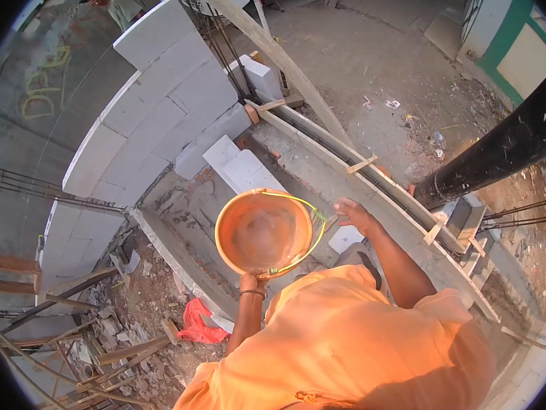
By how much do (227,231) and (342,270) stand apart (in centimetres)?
37.8

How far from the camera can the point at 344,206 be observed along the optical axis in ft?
1.775

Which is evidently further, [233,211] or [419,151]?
[419,151]

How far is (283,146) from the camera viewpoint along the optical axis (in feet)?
4.169

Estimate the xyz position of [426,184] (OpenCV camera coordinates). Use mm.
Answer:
(885, -112, 967)

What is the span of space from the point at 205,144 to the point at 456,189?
56.12 inches

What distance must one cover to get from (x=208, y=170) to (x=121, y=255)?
3.392 ft

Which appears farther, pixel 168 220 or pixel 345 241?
pixel 168 220

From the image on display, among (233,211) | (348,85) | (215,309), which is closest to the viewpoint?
(233,211)

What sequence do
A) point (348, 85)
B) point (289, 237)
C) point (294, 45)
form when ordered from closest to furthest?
point (289, 237) < point (348, 85) < point (294, 45)

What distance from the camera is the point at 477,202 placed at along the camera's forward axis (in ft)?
2.870

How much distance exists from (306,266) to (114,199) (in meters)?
1.325

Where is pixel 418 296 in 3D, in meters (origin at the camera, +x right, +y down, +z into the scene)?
(0.304, 0.195, 0.330)

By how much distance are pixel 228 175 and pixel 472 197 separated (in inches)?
63.44

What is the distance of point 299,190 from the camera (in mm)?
1460

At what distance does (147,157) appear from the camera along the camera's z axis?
102.9cm

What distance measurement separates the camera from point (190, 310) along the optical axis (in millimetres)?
1122

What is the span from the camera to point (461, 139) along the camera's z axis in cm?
110.7

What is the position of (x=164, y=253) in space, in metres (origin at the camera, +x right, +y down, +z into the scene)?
(-0.674, 0.302, 1.151)

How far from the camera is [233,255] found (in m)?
0.620

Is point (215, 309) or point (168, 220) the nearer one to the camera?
point (215, 309)

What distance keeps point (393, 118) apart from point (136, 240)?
2.153 m

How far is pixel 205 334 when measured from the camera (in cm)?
103.5
